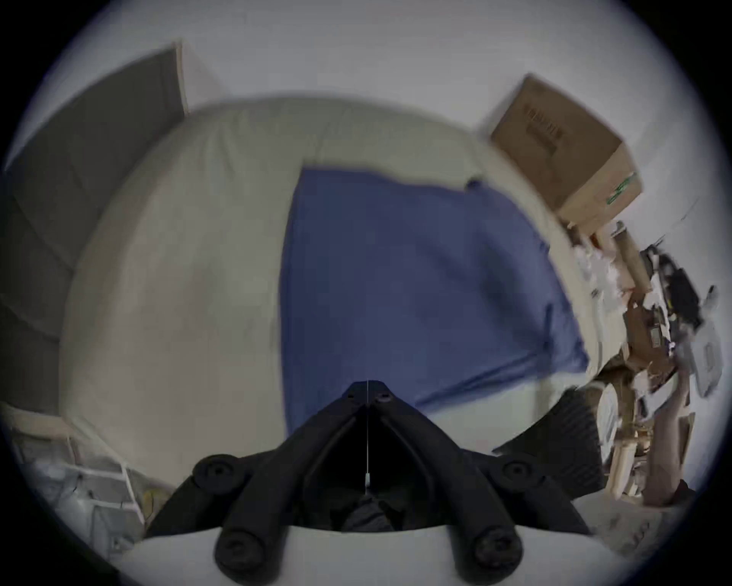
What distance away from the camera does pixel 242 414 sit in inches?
7.58

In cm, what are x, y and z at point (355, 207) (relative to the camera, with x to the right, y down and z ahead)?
(-1.7, -13.7, 32.7)

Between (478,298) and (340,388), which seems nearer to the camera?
(340,388)

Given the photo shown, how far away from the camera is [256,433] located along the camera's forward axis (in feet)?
0.620

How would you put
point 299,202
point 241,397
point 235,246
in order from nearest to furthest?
point 241,397 < point 235,246 < point 299,202

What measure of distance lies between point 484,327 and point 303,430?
31.5cm

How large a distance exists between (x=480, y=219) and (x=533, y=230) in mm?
239

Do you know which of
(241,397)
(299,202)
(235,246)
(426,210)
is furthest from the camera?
(426,210)

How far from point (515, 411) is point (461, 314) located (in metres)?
0.199

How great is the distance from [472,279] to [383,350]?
0.197 meters

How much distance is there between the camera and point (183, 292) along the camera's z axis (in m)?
0.221

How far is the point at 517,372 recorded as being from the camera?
0.967 feet

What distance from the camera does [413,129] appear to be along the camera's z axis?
522mm

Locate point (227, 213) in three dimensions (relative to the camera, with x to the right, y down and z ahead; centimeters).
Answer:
(-21.5, -12.5, 27.8)

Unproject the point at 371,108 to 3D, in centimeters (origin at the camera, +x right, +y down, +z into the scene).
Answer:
(1.8, -60.3, 53.5)

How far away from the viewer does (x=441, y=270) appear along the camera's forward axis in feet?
1.051

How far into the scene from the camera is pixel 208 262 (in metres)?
0.245

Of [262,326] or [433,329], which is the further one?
[433,329]

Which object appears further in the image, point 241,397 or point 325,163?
point 325,163

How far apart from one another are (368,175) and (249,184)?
217mm

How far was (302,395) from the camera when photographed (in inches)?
8.54

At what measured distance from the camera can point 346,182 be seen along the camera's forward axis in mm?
345

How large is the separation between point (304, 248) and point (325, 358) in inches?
5.78
